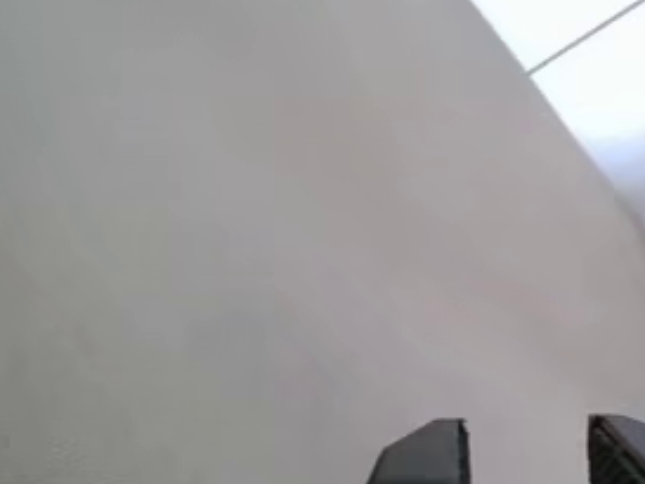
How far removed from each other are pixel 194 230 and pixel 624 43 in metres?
0.55

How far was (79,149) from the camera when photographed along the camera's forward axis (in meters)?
0.21

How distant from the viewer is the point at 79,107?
0.21m

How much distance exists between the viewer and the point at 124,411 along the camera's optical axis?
0.572 feet

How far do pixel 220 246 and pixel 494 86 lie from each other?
1.289 feet

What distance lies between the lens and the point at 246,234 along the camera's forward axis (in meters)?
0.24

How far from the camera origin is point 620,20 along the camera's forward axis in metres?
0.68

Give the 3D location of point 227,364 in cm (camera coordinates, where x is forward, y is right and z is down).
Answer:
(20.7, -2.0, 2.7)

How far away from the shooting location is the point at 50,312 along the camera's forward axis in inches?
6.80

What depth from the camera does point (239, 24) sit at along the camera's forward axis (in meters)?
0.31

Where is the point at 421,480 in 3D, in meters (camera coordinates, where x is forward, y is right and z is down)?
(0.079, 0.009, 0.021)

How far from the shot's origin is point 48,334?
0.558 feet

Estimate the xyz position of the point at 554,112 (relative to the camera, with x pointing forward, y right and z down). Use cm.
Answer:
(73.6, 18.3, -10.2)

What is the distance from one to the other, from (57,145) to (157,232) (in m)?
0.03

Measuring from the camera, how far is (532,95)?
0.69 metres
